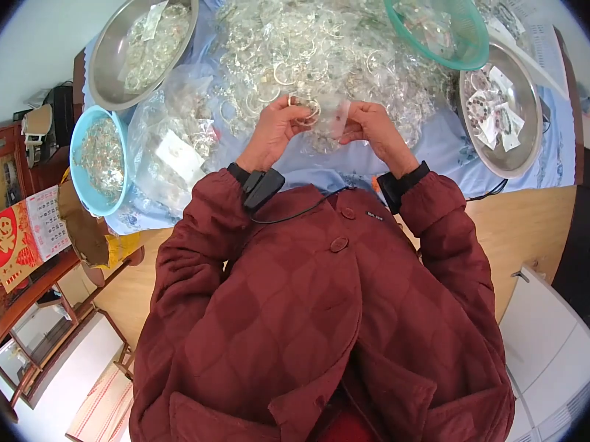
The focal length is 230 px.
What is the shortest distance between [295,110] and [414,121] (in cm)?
28.9

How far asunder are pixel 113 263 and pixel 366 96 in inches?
49.48

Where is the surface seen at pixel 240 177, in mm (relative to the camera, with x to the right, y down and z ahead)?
(-79, -64, 322)

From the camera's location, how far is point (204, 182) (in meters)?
0.315

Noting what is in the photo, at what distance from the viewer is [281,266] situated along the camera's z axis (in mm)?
225

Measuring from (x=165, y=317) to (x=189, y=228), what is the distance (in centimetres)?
14.6

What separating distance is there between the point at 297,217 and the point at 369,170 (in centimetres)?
27.3

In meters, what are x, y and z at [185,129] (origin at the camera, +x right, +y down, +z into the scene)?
(-0.254, -0.213, 0.450)

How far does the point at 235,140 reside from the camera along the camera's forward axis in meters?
0.486

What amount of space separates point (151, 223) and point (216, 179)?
0.443m

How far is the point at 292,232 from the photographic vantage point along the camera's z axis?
29.1 cm

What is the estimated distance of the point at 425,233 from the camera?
0.284 metres

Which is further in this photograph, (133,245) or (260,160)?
(133,245)

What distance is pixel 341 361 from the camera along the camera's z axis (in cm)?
11.0

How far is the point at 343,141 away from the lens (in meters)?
0.360

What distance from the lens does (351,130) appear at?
0.351 metres

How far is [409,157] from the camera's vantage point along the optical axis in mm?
291

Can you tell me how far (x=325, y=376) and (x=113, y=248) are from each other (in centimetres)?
111.6

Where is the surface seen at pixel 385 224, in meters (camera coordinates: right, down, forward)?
(0.138, 0.006, 0.325)
